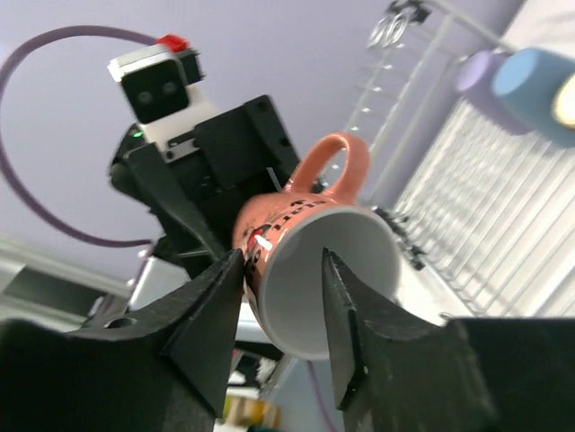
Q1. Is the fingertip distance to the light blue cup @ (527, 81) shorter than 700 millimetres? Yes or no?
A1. Yes

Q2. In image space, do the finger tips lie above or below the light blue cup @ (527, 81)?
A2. Below

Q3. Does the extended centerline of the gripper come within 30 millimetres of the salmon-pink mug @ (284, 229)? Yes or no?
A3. Yes

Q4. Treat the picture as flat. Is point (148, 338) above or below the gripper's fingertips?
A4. Below

